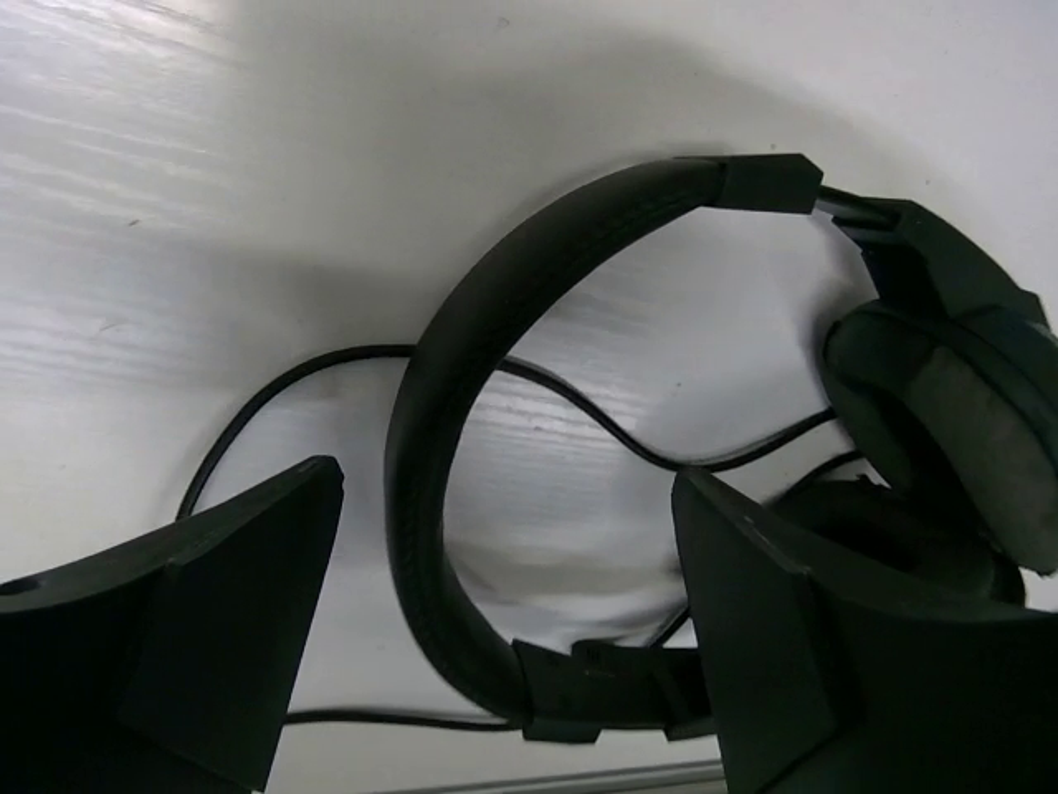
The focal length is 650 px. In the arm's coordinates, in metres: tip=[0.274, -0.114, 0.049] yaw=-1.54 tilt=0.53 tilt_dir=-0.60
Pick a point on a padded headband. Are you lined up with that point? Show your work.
Padded headband: pixel (559, 695)
Spot straight below the gripper: (465, 406)
Error right in the image ~ 0.016 m
Error up in the image ~ -0.080 m
Image right, in the arm's axes = (cos(yaw), sin(yaw)) = (cos(-1.54), sin(-1.54)) = (0.031, -1.000)
Image up, in the arm's axes = (-sin(yaw), cos(yaw)) = (1.000, 0.031)
Move = error right * image right + error up * image up = 0.016 * (0.031, -1.000) + (-0.080) * (1.000, 0.031) = (-0.080, -0.018) m
Goal = tip + move = (0.274, -0.114) + (-0.080, -0.018) = (0.194, -0.132) m
Length of the move = sqrt((-0.080)**2 + (-0.018)**2) = 0.082 m
Lined up (within 0.02 m)? 0.082 >= 0.02, so no
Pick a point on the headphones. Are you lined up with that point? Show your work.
Headphones: pixel (938, 371)
Spot straight below the gripper: (465, 406)
Error right in the image ~ 0.107 m
Error up in the image ~ 0.018 m
Image right, in the arm's axes = (cos(yaw), sin(yaw)) = (cos(-1.54), sin(-1.54)) = (0.031, -1.000)
Image up, in the arm's axes = (-sin(yaw), cos(yaw)) = (1.000, 0.031)
Move = error right * image right + error up * image up = 0.107 * (0.031, -1.000) + 0.018 * (1.000, 0.031) = (0.021, -0.106) m
Goal = tip + move = (0.274, -0.114) + (0.021, -0.106) = (0.295, -0.220) m
Length of the move = sqrt(0.021**2 + (-0.106)**2) = 0.108 m
Lined up (within 0.02 m)? 0.108 >= 0.02, so no
